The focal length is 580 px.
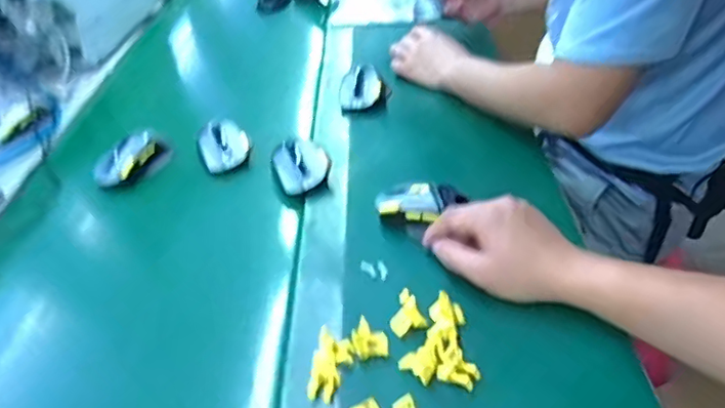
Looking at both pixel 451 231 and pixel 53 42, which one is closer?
pixel 451 231

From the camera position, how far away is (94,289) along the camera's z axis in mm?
739

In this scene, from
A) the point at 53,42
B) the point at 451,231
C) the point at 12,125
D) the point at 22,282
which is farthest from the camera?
the point at 53,42

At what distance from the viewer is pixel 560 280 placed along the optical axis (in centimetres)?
51.7

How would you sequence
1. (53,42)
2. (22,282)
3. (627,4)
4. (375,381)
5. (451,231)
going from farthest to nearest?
(53,42)
(22,282)
(627,4)
(451,231)
(375,381)

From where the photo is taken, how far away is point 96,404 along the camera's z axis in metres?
0.686

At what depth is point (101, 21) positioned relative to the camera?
40.71 inches

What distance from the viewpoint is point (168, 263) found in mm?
776

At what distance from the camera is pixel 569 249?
525mm

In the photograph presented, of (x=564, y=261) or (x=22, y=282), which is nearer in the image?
(x=564, y=261)

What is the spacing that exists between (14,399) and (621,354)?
2.051ft

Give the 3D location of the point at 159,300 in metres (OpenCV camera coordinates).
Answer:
(-0.265, 0.126, 0.761)

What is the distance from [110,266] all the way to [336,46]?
0.543m

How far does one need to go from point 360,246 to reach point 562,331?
22.2 cm

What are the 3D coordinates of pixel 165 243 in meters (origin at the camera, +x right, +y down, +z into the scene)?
(-0.263, 0.053, 0.781)

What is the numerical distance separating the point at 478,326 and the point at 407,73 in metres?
0.488

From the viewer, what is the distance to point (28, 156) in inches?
32.22

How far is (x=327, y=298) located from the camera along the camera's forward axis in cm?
58.6

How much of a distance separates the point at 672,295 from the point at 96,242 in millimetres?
660

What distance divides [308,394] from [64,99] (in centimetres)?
75.2

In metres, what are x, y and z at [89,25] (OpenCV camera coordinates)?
(-0.470, -0.308, 1.007)

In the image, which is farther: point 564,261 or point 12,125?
point 12,125

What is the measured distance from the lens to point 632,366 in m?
0.473
